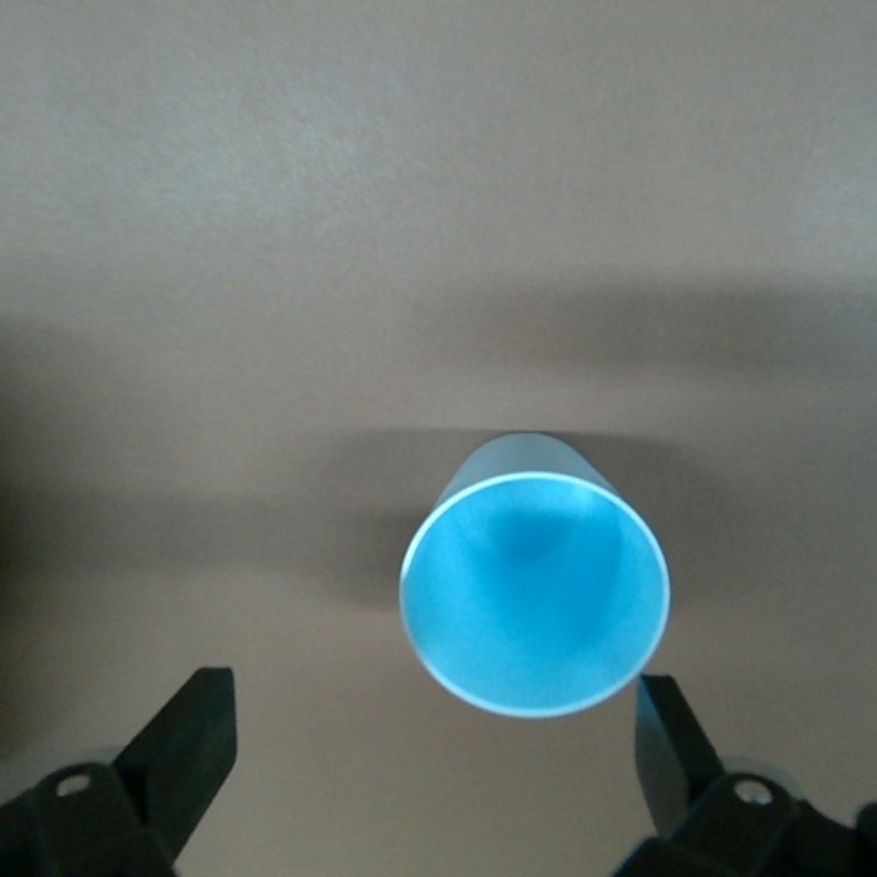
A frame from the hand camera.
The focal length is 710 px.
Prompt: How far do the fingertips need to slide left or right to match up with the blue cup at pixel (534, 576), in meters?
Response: The horizontal offset in the image from the tool tip to the blue cup at pixel (534, 576) is 0.031 m right.

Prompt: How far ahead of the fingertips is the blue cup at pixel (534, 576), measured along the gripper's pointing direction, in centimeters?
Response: The approach-axis offset between the TCP and the blue cup at pixel (534, 576) is 10.7 cm.

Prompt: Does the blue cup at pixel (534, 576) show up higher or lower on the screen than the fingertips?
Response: The blue cup at pixel (534, 576) is higher in the image.

